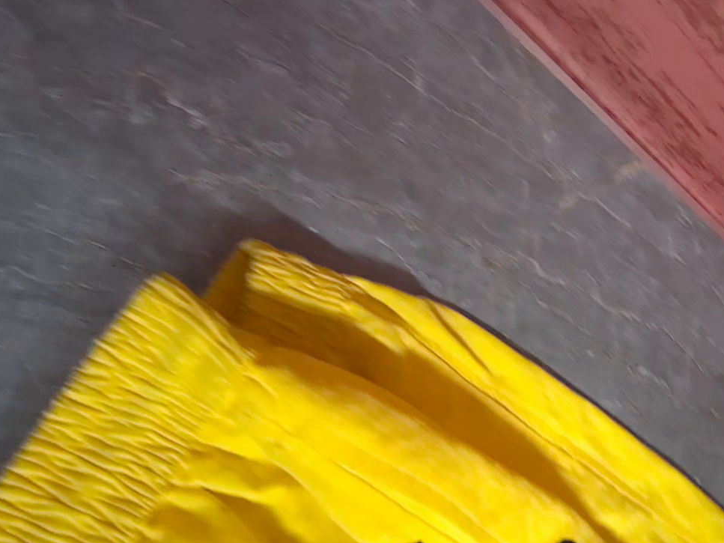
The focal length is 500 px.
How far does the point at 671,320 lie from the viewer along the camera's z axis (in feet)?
1.24

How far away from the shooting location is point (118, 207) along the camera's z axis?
10.98 inches

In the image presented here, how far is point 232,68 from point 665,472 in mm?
387

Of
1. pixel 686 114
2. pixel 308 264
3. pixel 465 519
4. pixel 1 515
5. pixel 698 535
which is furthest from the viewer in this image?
pixel 686 114

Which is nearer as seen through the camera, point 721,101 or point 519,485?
point 519,485

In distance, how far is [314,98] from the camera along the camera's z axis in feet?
1.05

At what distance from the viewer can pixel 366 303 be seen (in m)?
0.28

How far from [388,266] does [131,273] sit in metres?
0.13

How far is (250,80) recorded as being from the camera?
0.31 meters

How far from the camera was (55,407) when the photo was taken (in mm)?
217

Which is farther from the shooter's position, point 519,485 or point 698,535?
point 698,535

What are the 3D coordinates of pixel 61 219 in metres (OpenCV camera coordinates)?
(-0.130, -0.021, 0.271)

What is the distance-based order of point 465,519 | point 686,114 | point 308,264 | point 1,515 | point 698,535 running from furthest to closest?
point 686,114 → point 698,535 → point 308,264 → point 465,519 → point 1,515

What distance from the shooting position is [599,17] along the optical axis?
0.36 meters

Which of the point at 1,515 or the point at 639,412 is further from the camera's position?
the point at 639,412

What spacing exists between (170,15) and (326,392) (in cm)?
21.0

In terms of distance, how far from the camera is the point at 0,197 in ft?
0.87

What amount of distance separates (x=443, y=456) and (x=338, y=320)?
0.278ft

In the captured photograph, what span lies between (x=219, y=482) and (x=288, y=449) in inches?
1.28

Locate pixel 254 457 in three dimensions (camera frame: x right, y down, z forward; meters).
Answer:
(-0.041, 0.073, 0.227)

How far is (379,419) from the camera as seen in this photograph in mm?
227

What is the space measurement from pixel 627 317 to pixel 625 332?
0.48 inches

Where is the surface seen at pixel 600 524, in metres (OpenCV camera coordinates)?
(0.164, 0.165, 0.318)
